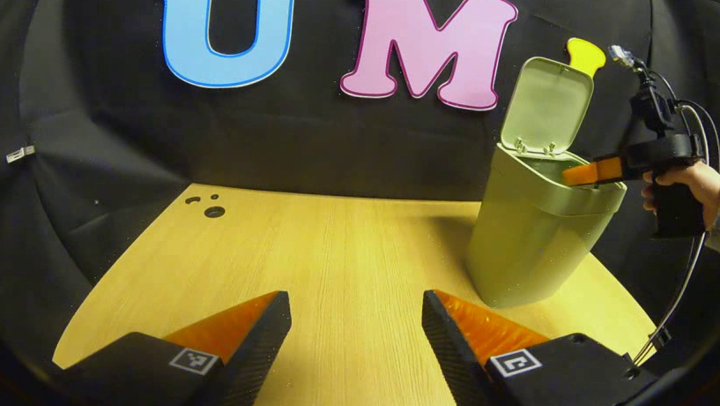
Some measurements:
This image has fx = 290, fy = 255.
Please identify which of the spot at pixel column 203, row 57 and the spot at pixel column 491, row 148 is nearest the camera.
The spot at pixel column 203, row 57 is closer.
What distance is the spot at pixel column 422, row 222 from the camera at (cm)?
Somewhere near 69.1 centimeters.
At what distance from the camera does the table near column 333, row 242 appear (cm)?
59.8 centimeters from the camera.
